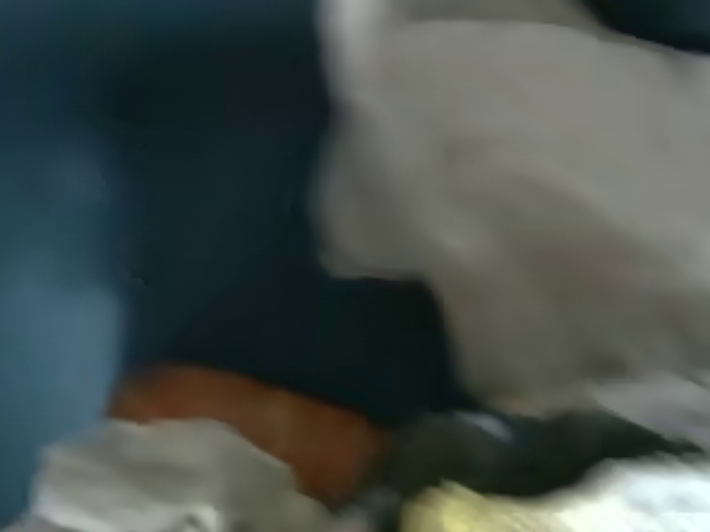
Camera-to-point (245, 509) range, in centimetres? A rough figure will do.
11 cm.
For my depth test, please say which of point (274, 209) and point (10, 267) is the farther object.
Point (274, 209).
Depth reading at point (65, 41), in centimetres? A rough figure will do.
12 cm.
Give me the range from the camera to point (689, 87). Report lengths in centimetres. A rough figure will do.
12 cm.
How far is point (274, 209) away from point (651, 22), in centimetres? A rough figure will do.
7 cm.
